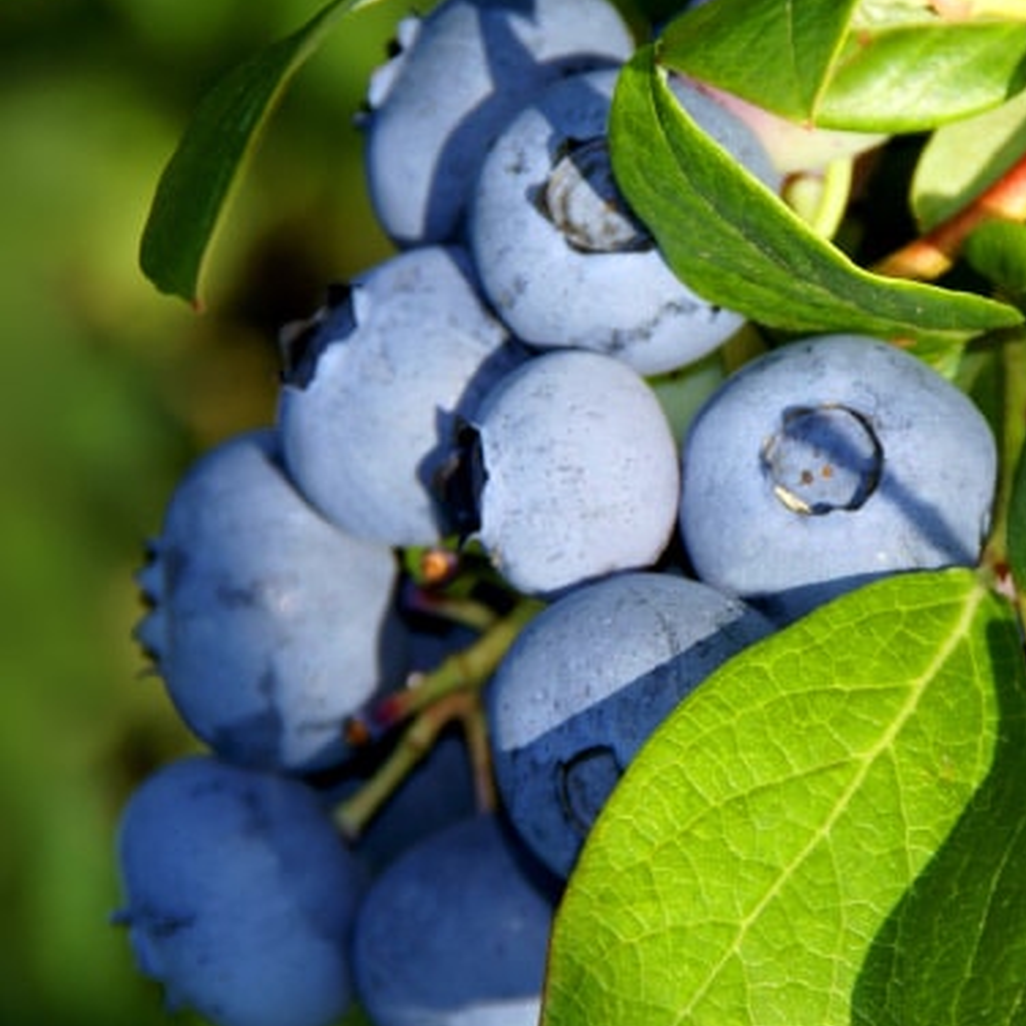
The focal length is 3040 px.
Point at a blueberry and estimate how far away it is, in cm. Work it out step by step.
Pixel: (266, 612)
Edges: (214, 448), (315, 768)
Apparent size = sqrt((315 - 214)^2 + (768 - 448)^2) = 336 px
True size: about 1.7 cm
Distance from the camera = focal length * true size / apparent size = 3040 * 1.7 / 336 = 15.4 cm
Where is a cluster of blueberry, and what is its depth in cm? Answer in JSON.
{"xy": [519, 500], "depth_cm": 13.4}
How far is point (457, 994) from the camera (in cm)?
14.7
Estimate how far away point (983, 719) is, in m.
0.133
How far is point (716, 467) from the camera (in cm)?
13.3
